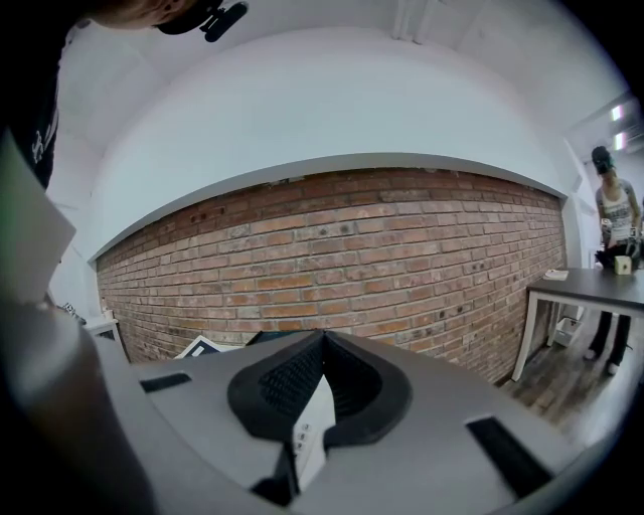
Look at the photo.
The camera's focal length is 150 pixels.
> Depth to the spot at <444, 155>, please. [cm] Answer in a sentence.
The spot at <444, 155> appears at a camera distance of 43.1 cm.
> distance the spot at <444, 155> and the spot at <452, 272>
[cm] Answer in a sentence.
The 3D distance between the spot at <444, 155> and the spot at <452, 272> comes to 49.0 cm.
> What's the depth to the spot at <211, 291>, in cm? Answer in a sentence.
In camera coordinates, the spot at <211, 291> has a depth of 61.3 cm.
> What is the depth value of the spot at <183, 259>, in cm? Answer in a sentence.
Along the camera's viewing axis, the spot at <183, 259> is 62.8 cm out.
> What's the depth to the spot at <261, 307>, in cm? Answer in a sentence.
From the viewpoint of this photo, the spot at <261, 307> is 59.7 cm away.
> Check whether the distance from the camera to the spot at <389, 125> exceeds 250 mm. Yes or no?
Yes.
